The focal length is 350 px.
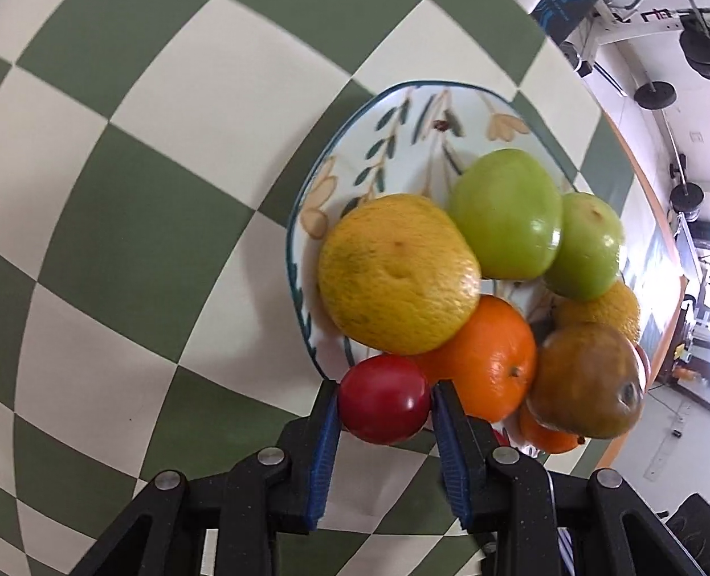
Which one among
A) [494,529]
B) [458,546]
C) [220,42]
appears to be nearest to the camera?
[494,529]

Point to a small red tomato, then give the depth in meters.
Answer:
(383,399), 0.105 meters

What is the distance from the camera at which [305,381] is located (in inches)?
6.34

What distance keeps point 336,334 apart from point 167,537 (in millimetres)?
116

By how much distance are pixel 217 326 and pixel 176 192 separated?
58 millimetres

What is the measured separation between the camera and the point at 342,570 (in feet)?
0.673

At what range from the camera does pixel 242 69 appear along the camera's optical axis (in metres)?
0.119

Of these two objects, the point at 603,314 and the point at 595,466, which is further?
the point at 595,466

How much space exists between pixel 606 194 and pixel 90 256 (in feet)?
1.110

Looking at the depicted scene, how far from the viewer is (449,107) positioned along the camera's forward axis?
15.0 cm

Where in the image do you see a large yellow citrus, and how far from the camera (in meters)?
[398,276], 0.121 meters

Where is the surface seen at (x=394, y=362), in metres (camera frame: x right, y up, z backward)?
(0.013, -0.025, -0.114)

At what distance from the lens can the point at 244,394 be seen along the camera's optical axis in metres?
0.151

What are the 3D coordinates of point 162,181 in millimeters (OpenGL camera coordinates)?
(-77, 42, -119)

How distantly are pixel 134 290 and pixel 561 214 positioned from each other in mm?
188

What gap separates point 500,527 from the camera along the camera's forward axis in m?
0.058

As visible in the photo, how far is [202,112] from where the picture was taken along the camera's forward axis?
118 mm

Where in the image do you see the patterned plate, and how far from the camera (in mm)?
(382,139), 149 mm

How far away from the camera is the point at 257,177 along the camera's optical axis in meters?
0.134

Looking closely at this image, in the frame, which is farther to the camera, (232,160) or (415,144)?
(415,144)
